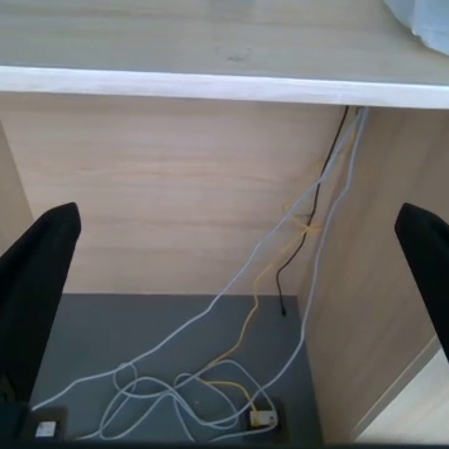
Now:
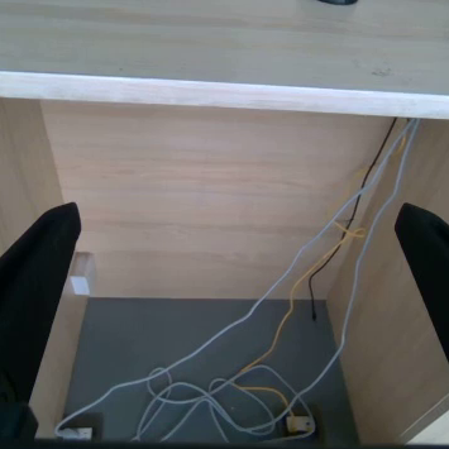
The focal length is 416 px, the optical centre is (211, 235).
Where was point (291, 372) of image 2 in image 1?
[255, 366]
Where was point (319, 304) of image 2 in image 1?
[289, 299]
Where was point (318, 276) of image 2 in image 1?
[285, 271]
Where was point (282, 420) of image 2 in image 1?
[245, 414]
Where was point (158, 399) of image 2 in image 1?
[123, 393]
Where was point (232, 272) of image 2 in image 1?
[199, 267]
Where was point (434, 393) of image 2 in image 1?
[381, 384]
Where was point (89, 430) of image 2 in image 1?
[52, 424]
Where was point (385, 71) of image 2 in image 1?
[242, 55]
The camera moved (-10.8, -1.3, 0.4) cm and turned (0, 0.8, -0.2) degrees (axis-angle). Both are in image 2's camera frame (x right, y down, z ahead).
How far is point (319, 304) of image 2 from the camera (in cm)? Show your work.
Match in image 1: (289, 299)
Lens distortion: small
With the camera's turn undone = (289, 299) rotated by (0, -0.8, 0.2) degrees = (283, 299)
Parallax in x = 283 − 319 = -36 px
Pixels from centre = 283 − 211 = 72 px
Depth = (focal length × move right − pixels from centre × move ahead) / parallax = (416 × (-10.8) − 72 × 0.4) / (-36) = (-4492.8 − 28.8) / (-36) = -4521.6 / (-36) = 125.6 cm
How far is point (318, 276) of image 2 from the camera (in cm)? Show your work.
Match in image 1: (285, 271)
Lens distortion: small
With the camera's turn undone = (285, 271) rotated by (0, -0.8, 0.2) degrees = (279, 271)
Parallax in x = 279 − 318 = -39 px
Pixels from centre = 279 − 211 = 68 px
Depth = (focal length × move right − pixels from centre × move ahead) / parallax = (416 × (-10.8) − 68 × 0.4) / (-39) = (-4492.8 − 27.2) / (-39) = -4520 / (-39) = 115.9 cm
